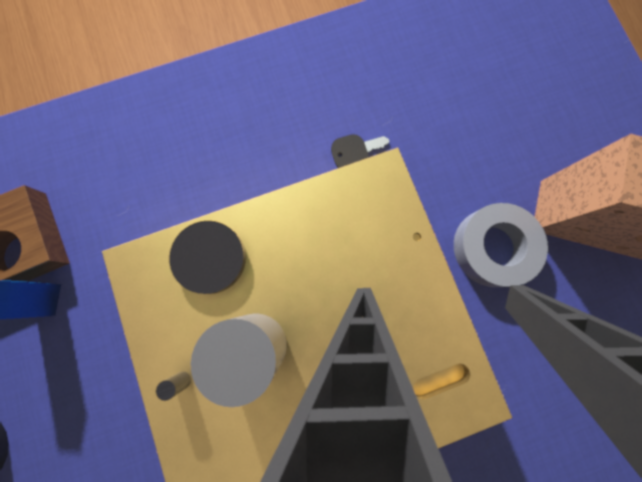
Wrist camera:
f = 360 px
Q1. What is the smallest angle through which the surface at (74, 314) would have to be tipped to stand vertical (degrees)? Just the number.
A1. 90

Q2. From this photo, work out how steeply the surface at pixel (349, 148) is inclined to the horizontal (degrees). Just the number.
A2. 0

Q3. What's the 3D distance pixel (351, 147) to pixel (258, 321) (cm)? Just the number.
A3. 16.7

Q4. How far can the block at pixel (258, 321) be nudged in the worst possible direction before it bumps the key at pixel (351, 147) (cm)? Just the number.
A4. 1.1

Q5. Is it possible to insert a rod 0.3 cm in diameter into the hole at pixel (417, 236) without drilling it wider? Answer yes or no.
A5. Yes

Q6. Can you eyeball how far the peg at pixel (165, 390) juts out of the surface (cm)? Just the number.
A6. 2.4

